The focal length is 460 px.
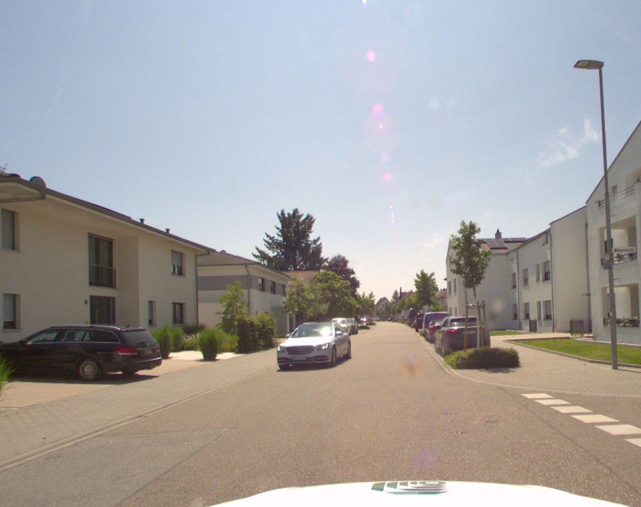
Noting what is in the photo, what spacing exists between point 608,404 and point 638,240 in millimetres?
14033

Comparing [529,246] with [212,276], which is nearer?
[529,246]

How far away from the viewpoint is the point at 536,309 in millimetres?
33063

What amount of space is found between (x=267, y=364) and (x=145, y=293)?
912 cm

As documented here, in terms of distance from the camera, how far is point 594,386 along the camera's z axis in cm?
842

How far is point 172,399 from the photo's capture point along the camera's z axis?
33.6 ft

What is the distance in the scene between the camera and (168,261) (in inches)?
1050

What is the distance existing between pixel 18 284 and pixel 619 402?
19.1m

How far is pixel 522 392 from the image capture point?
8.19m

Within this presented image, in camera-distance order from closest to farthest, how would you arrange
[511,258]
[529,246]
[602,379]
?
1. [602,379]
2. [529,246]
3. [511,258]

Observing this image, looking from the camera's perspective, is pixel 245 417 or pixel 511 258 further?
pixel 511 258

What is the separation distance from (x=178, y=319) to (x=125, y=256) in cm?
568

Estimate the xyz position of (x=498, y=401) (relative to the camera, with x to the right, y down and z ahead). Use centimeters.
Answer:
(307, 251, 723)

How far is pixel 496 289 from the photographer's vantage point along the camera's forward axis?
41739 mm

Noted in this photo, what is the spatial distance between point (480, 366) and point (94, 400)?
381 inches

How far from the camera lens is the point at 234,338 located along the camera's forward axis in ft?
86.2

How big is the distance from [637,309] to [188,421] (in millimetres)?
21224

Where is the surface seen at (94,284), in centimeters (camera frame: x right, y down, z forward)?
(-1026, 159, 2363)

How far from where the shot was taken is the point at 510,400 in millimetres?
7365

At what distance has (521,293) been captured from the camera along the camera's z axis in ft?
123

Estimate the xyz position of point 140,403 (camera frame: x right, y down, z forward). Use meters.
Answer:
(-3.59, 3.08, 9.91)

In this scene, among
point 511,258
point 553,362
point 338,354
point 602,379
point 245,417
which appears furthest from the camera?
point 511,258

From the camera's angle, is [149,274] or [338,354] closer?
[338,354]
